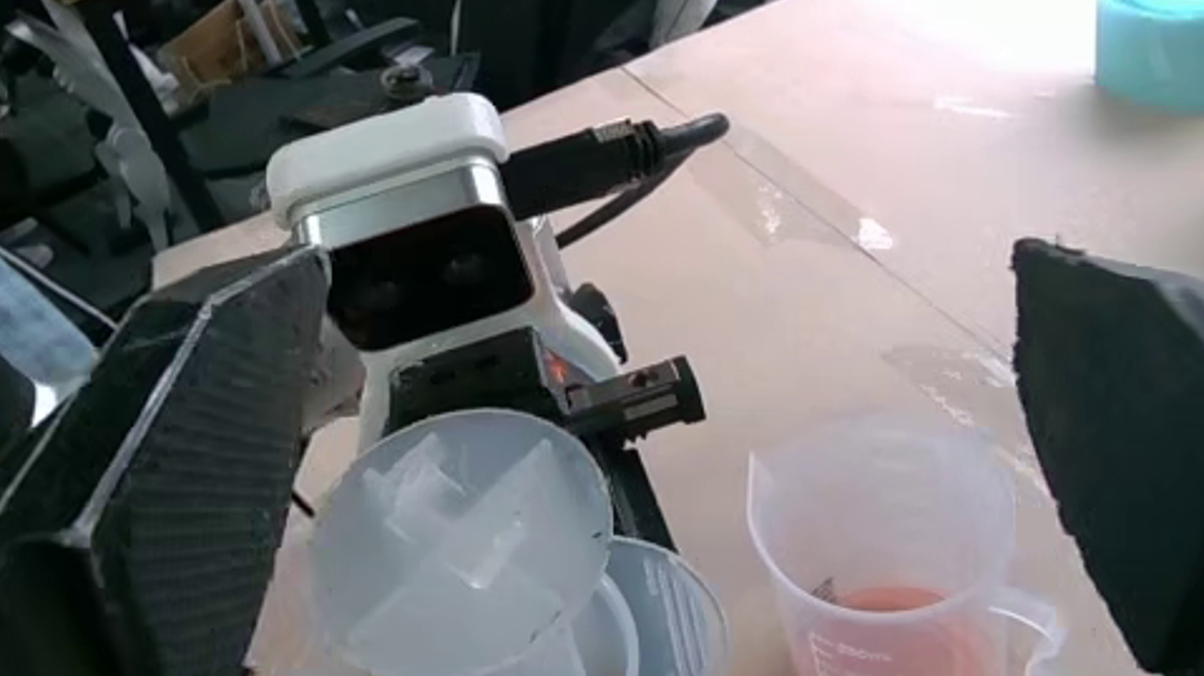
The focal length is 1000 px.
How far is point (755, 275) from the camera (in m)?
0.508
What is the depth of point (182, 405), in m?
0.070
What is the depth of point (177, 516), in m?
0.069
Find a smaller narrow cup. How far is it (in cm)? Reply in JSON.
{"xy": [896, 624], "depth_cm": 25.3}
